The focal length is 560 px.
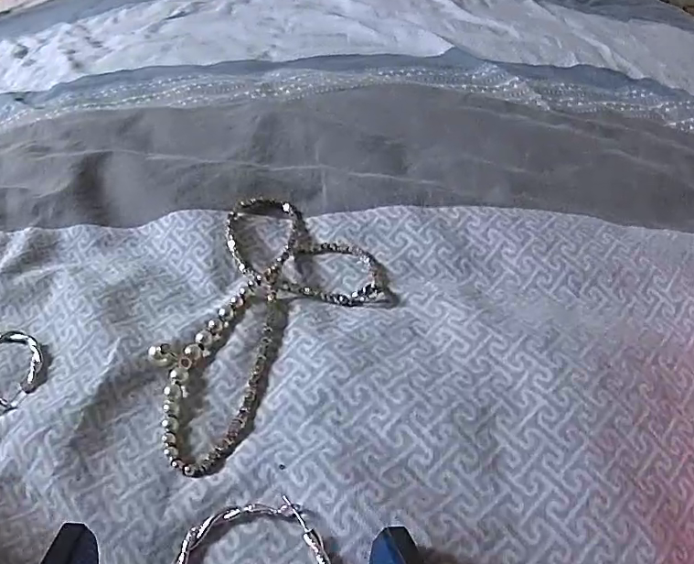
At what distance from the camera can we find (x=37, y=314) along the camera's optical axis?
190 mm

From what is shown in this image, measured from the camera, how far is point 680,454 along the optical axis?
0.14 meters

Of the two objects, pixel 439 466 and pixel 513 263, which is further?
pixel 513 263

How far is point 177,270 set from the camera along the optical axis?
0.683 feet

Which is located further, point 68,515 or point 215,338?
point 215,338

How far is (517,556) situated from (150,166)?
0.24 metres

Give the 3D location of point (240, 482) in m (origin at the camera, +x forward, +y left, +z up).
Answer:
(0.137, 0.027, -0.051)

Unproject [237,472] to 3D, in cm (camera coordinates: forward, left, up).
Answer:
(14.0, 2.8, -5.0)

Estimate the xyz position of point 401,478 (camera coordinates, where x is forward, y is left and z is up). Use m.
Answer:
(0.136, -0.015, -0.049)

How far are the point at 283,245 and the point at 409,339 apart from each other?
0.218 feet

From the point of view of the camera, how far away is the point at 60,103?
1.265ft

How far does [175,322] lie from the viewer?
0.603 ft

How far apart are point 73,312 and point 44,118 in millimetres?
247

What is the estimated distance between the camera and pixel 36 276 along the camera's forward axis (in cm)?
20.6

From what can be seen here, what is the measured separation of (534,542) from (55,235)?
222mm

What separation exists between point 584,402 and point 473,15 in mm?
517

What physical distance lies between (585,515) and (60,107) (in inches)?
16.48

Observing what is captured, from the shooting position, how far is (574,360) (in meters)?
0.16

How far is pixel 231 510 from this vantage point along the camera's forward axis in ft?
0.43

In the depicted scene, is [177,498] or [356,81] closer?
[177,498]

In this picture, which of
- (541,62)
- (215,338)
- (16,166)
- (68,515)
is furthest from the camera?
(541,62)

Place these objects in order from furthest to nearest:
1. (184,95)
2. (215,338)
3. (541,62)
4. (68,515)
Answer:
(541,62) → (184,95) → (215,338) → (68,515)

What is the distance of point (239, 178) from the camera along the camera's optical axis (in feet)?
0.83
